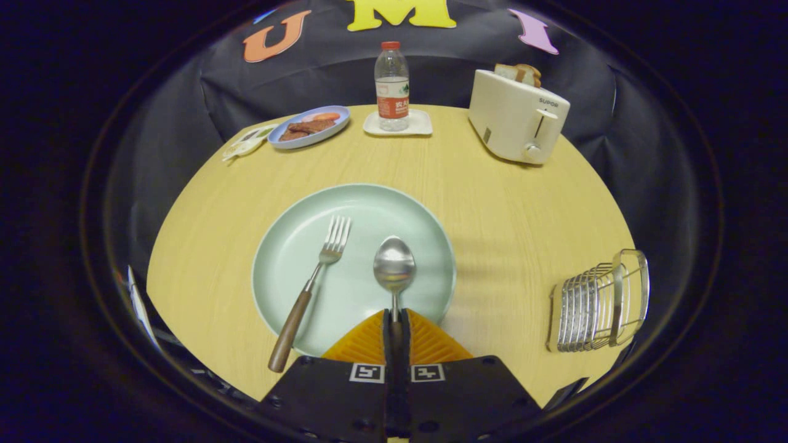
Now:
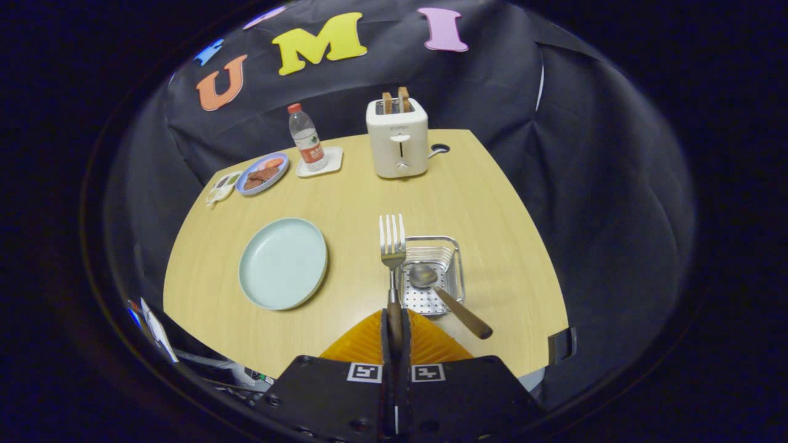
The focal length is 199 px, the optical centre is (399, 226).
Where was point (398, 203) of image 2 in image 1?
[526, 195]
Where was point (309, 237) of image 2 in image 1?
[407, 225]
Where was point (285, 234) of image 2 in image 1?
[352, 212]
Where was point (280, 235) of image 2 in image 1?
[342, 214]
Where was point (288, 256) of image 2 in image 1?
[359, 255]
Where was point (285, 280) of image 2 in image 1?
[352, 301]
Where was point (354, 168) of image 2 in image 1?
[450, 138]
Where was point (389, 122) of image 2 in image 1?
[535, 91]
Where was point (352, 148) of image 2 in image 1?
[438, 117]
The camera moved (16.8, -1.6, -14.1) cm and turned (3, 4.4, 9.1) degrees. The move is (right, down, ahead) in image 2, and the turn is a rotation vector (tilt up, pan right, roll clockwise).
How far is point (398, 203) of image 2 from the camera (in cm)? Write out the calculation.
Match in image 1: (526, 195)
Lens distortion: too large to triangulate
Depth by eye ≈ 41.4 cm
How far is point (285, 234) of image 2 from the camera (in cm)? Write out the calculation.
Match in image 1: (352, 212)
Lens distortion: too large to triangulate
Depth by eye ≈ 37.3 cm
